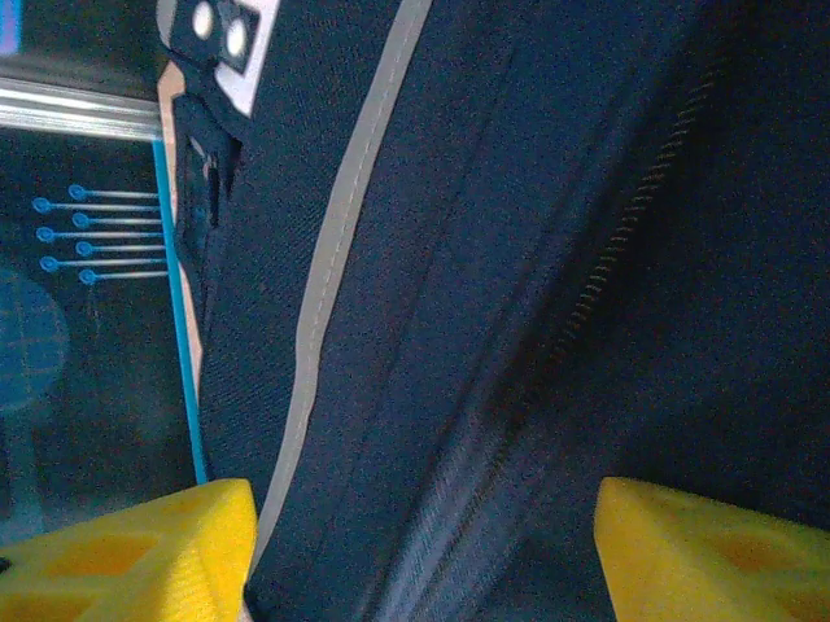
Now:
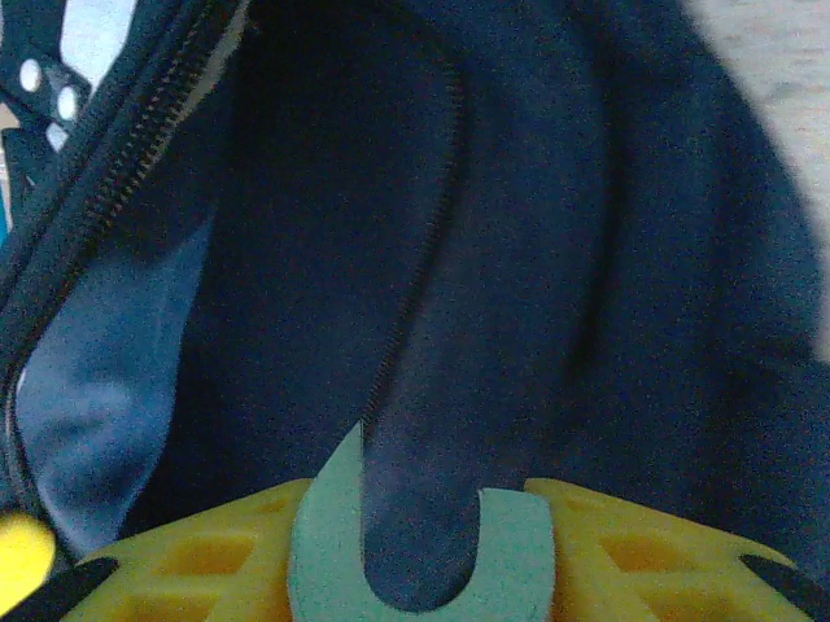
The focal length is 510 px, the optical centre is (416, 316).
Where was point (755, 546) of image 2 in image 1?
on the gripper
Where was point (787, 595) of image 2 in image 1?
on the gripper
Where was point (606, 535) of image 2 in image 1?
on the gripper
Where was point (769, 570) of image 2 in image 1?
on the gripper
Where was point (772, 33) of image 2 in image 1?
out of view
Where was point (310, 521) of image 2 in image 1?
moved
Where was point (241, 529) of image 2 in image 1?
on the gripper
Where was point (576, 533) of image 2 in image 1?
on the gripper
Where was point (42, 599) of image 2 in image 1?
on the gripper
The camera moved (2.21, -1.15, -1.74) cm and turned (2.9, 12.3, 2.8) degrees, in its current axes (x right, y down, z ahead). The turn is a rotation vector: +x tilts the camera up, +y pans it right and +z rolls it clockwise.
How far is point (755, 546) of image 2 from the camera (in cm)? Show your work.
In image 1: it moves with the camera, so can't triangulate
Depth ≈ 6.5 cm
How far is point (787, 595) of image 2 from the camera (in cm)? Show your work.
In image 1: it moves with the camera, so can't triangulate
Depth ≈ 5.5 cm
